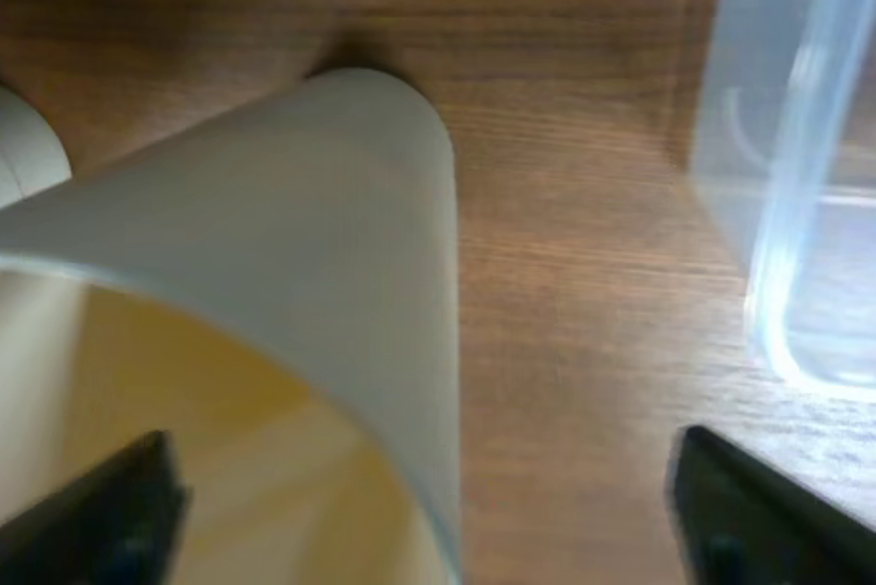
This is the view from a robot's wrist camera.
Q: left or right of the gripper, the container at (867,156)?
A: Pretty sure it's right.
Q: Along the approach vector, what's the offset from the TCP to the container at (867,156)?
A: The container at (867,156) is 13.0 centimetres ahead.
